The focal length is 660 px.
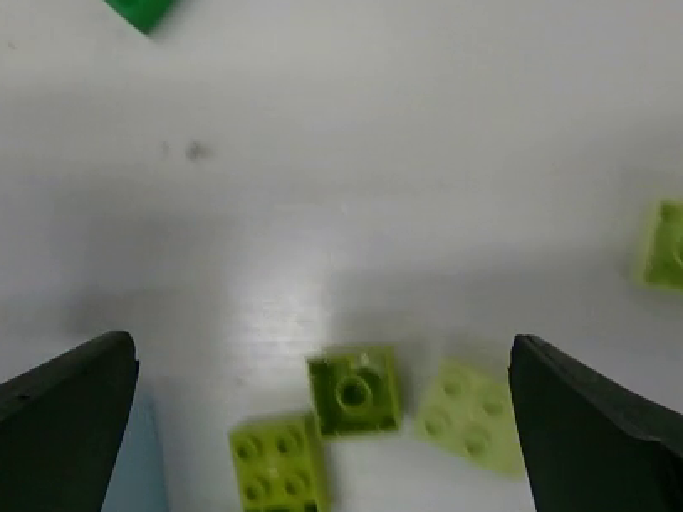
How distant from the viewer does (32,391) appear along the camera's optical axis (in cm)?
10.4

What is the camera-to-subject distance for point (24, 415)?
98 millimetres

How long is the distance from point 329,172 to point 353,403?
0.094 metres

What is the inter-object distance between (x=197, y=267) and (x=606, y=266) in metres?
0.167

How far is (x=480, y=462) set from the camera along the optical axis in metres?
0.243

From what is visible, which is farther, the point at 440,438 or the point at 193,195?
the point at 193,195

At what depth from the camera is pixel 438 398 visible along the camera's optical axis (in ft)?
0.802

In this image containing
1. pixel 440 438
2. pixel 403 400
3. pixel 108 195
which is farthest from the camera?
pixel 108 195

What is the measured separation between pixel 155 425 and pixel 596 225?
0.201 meters

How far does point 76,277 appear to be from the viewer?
0.957 feet

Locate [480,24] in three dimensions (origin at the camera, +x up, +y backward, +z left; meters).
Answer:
(0.093, -0.265, -0.056)

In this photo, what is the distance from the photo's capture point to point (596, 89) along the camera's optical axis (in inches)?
10.10

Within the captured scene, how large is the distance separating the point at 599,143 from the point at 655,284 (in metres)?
0.061

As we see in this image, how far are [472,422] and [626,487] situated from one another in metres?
0.160

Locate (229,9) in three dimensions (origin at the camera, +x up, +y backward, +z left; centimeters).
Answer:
(10.6, -28.3, 4.8)

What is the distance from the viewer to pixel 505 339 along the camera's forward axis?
0.260 meters

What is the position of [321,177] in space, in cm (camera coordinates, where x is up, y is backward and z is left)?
(3.3, -27.4, 0.8)

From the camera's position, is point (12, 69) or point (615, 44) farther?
point (12, 69)

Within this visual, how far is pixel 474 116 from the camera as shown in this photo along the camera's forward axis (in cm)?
26.4

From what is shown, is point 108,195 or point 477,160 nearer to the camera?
point 477,160

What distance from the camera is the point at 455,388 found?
24.3cm

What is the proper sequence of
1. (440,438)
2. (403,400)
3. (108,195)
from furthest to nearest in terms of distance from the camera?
(108,195)
(403,400)
(440,438)
